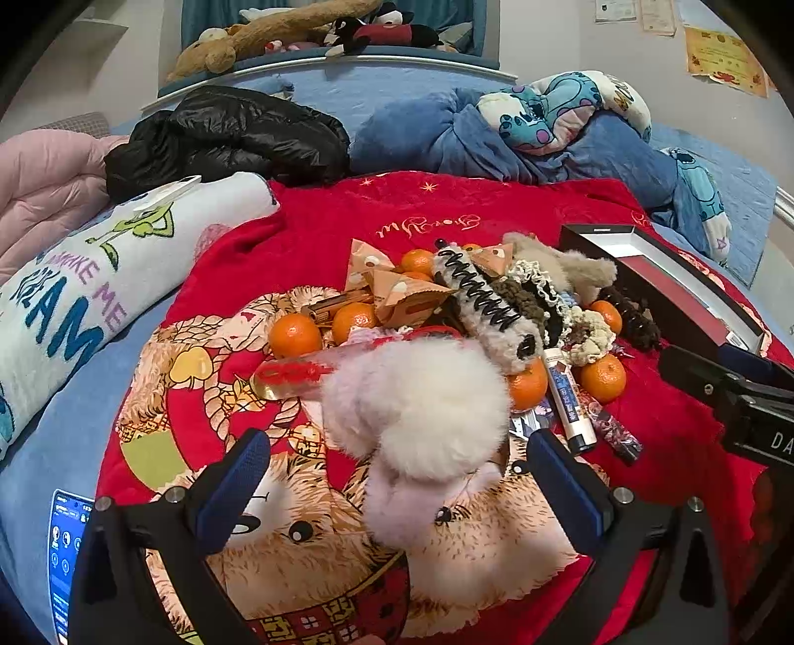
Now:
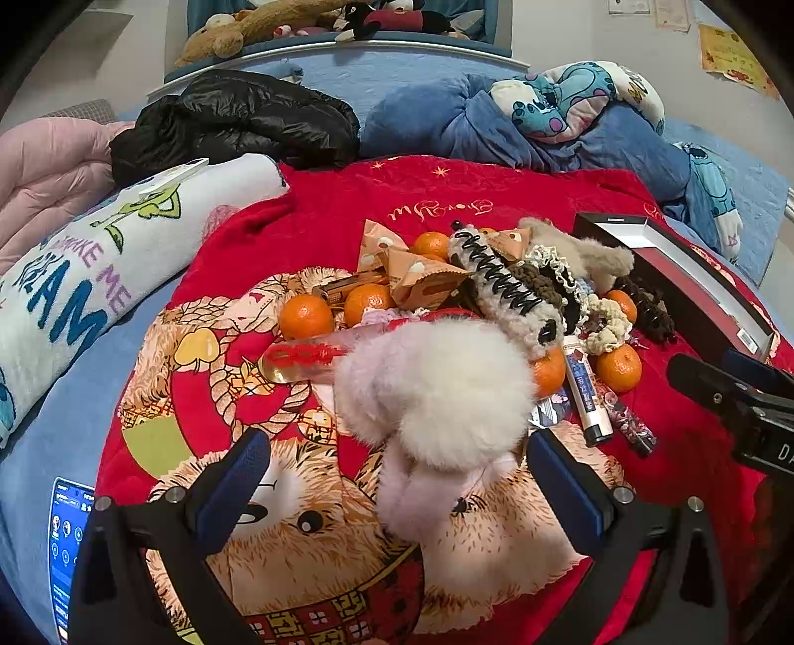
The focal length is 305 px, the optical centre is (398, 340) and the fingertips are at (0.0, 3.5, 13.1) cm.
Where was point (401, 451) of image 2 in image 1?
[384, 464]
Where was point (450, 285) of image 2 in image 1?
[433, 303]
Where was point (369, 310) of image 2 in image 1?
[355, 329]
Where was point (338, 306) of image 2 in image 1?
[326, 325]
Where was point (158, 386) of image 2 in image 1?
[154, 402]
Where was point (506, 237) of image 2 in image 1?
[490, 254]
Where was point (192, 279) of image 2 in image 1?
[186, 298]
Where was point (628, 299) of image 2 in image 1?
[613, 309]
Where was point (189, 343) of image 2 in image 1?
[184, 361]
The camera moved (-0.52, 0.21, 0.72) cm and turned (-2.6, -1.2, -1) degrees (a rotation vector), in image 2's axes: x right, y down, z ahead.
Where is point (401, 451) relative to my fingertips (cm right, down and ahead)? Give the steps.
In image 1: (384, 464)
Lens distortion: too large to triangulate
Depth ≈ 12.8 cm
Right of the camera ≈ 0.2 cm
Down from the camera ≈ 4.9 cm
Offset = (right, down, depth) - fingertips = (0.2, 4.9, 12.8) - (0.0, 3.5, 13.1) = (0.2, 1.4, -0.3) cm
Between the fingers? maybe
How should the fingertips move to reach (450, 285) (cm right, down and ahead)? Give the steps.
In image 1: (433, 303)
Lens distortion: small
Corrected for the turn = (433, 303) rotated by (2.6, 1.2, 1) degrees = (441, 289)
Shift in x = 441 - 450 = -9 px, too small to triangulate
Depth ≈ 18.2 cm
Right of the camera ≈ 3.2 cm
Down from the camera ≈ -3.4 cm
Offset = (right, down, depth) - fingertips = (3.2, -3.4, 18.2) - (0.0, 3.5, 13.1) = (3.2, -6.9, 5.1) cm
Between the fingers? no
